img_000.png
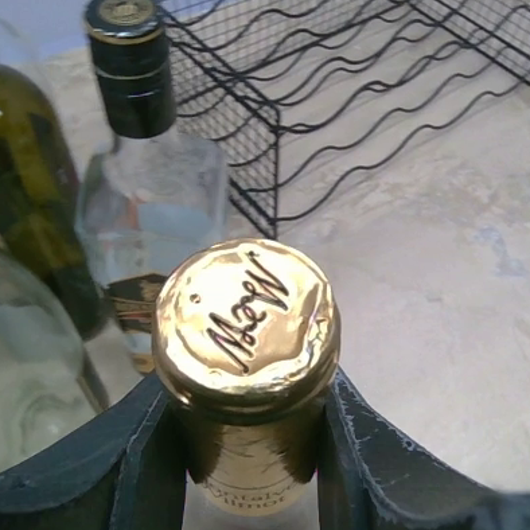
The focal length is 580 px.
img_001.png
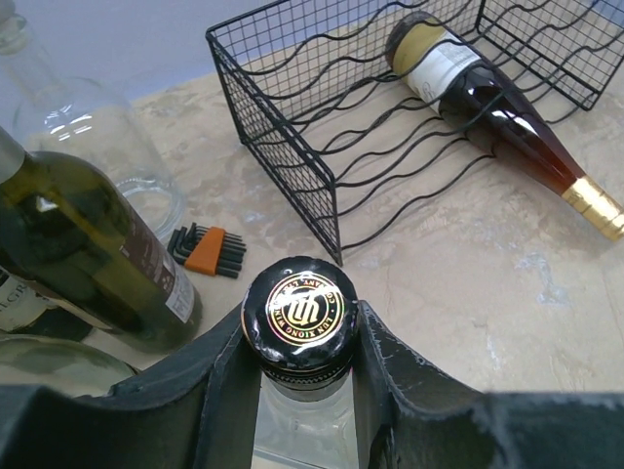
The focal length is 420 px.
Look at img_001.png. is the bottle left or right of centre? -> right
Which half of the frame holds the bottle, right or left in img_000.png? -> left
